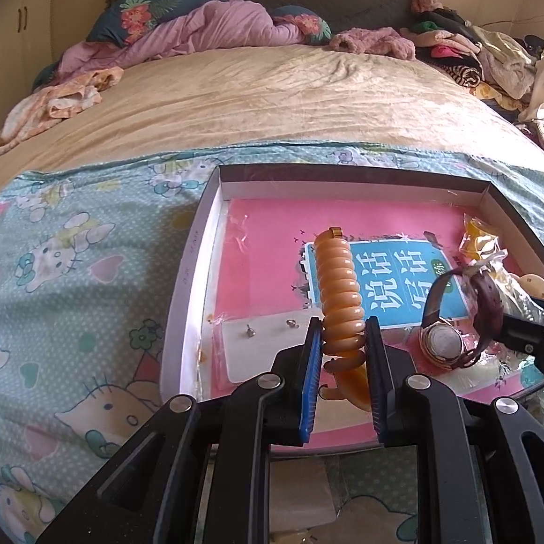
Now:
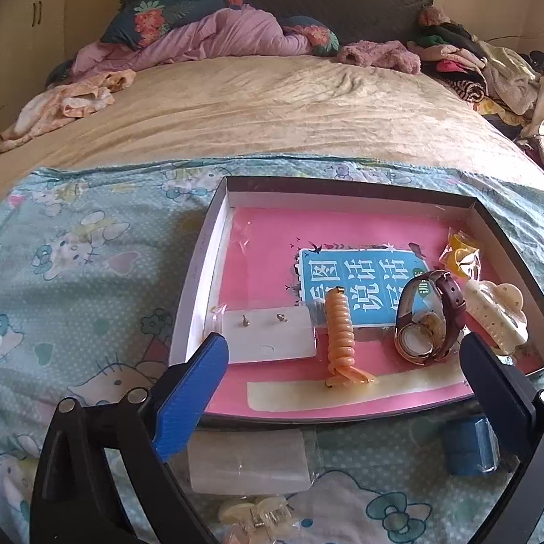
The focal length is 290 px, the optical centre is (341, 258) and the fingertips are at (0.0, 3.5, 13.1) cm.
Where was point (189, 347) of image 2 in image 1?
[183, 364]
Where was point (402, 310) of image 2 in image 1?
[429, 308]
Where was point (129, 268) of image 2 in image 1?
[114, 274]
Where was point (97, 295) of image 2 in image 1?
[81, 307]
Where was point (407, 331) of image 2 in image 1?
[434, 331]
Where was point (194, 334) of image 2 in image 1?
[188, 348]
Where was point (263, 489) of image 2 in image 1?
[282, 524]
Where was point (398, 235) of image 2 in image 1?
[411, 223]
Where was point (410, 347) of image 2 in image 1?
[438, 350]
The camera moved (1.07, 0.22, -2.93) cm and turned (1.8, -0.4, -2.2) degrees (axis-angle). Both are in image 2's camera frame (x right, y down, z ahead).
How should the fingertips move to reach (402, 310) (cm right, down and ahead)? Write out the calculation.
Same point in image 1: (429, 308)
Lens distortion: small
With the camera's turn undone = (429, 308) rotated by (-1.8, 0.4, 2.2) degrees = (430, 321)
Disparity in x = 430 - 402 = 28 px
Pixels from centre = 430 - 341 = 89 px
Depth = (focal length * move right - pixels from centre * move ahead) / disparity = (290 * 1.07 - 89 * (-2.93)) / 28 = (310.3 - (-260.77)) / 28 = 571.07 / 28 = 20.4 cm
Right of the camera: about 4.4 cm
Down from the camera: about 3.8 cm
From the fingertips = (right, down, depth) - fingertips = (4.4, 3.8, 20.4) - (0.0, 3.5, 13.1) = (4.4, 0.3, 7.3) cm
Between the fingers? no
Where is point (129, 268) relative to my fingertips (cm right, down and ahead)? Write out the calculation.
Same point in image 1: (114, 274)
Lens distortion: too large to triangulate
Depth by eye: about 20.1 cm
Right of the camera: about -18.4 cm
Down from the camera: about 0.9 cm
From the fingertips = (right, down, depth) - fingertips = (-18.4, 0.9, 20.1) - (0.0, 3.5, 13.1) = (-18.4, -2.6, 7.0) cm
Between the fingers? no
